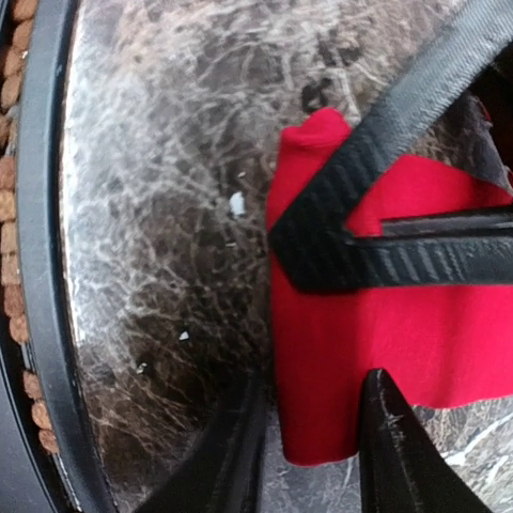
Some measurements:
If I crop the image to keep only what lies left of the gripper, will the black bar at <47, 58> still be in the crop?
Yes.
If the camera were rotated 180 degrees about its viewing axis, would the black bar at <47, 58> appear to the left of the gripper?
No.
